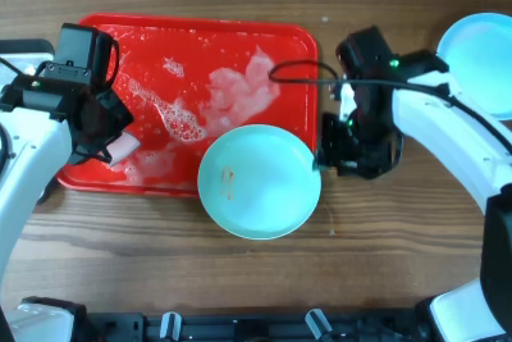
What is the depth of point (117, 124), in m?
0.75
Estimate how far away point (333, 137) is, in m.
0.77
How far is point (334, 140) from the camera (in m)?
0.77
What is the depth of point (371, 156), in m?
0.77
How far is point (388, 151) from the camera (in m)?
0.79
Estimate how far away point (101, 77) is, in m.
0.66
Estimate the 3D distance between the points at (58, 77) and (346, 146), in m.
0.37
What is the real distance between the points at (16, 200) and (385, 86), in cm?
37.8
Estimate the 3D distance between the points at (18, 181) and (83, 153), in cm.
25.3
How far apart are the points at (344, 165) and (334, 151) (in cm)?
2.7
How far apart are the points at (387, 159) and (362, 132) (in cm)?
8.2
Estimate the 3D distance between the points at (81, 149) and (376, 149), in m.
0.38
